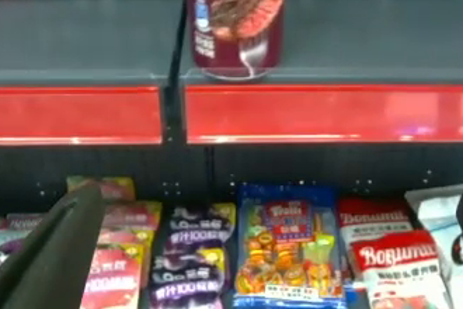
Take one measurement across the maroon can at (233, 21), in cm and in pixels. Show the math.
Real span ≈ 6.1 cm
Edge pixels: (190, 21), (282, 21)
Span in the image = 282 − 190 = 92 px
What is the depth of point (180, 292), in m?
0.660
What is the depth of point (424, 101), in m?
0.325
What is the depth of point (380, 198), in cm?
80.0
